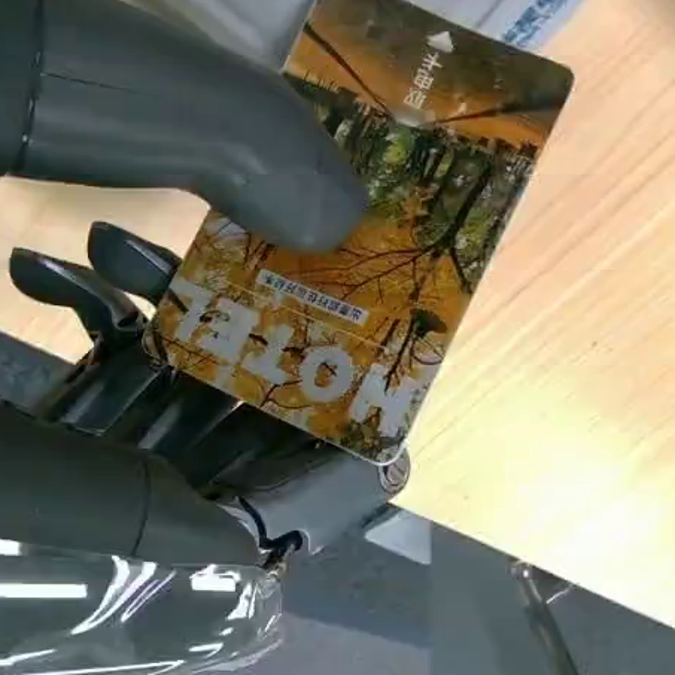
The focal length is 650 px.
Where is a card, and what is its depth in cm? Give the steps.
Pixel: (316, 333)
Edges: (264, 410), (448, 22)
Span in the image = sqrt((448 - 264)**2 + (410 - 22)**2) = 429 px
Actual span ~ 8.6 cm
Depth = focal length * actual span / span in the image = 650 * 8.6 / 429 = 13.0 cm
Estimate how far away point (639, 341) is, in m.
0.287
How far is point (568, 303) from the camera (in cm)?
26.2
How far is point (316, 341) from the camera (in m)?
0.125
